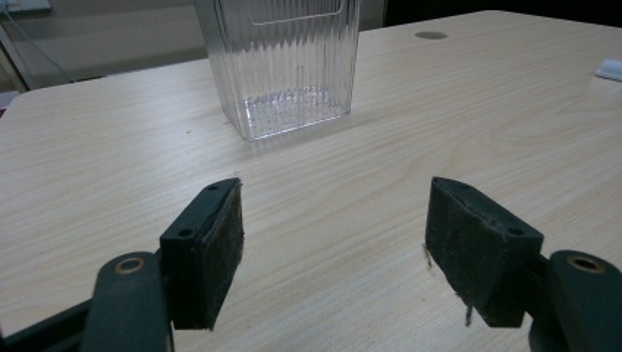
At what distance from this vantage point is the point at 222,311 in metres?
0.14

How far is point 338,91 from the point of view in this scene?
260mm

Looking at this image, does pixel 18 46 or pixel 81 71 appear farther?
pixel 81 71

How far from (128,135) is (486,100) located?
12.57 inches

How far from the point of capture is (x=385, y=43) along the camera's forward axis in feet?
1.51

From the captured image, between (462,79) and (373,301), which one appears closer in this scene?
(373,301)

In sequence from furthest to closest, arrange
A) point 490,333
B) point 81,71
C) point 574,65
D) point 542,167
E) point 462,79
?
point 81,71, point 574,65, point 462,79, point 542,167, point 490,333

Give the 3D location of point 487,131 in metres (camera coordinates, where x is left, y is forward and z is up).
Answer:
(-0.139, 0.250, 0.036)

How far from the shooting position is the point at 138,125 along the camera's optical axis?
0.28m

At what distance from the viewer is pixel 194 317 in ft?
0.23

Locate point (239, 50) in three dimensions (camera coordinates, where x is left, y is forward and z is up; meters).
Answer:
(0.046, 0.205, 0.081)

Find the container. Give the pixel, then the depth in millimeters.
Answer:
(283, 66), 225 millimeters

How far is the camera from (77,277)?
5.95 inches

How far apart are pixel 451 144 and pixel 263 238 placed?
157 mm

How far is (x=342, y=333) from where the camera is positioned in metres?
0.13

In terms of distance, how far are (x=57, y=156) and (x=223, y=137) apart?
0.406 ft

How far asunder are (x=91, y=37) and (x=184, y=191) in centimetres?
140.9

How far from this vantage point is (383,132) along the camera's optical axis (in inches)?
9.98
